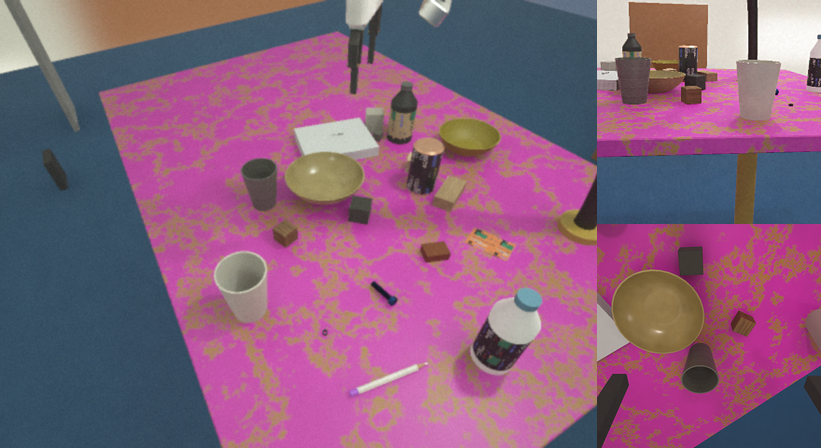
Query: Depth to the block at (743,323), please. Use centimetres.
Result: around 44.3 centimetres
Query: Depth to the bowl at (657,311), please. Use centimetres.
Result: around 45.8 centimetres
Query: Depth to the spot at (665,393), please. Use centimetres.
Result: around 59.7 centimetres
Query: Depth to the cube at (691,260), please. Use centimetres.
Result: around 36.6 centimetres
Query: Depth to the spot at (808,272), please. Use centimetres.
Result: around 43.0 centimetres
Query: Depth to the cup at (700,374), please. Use centimetres.
Result: around 49.8 centimetres
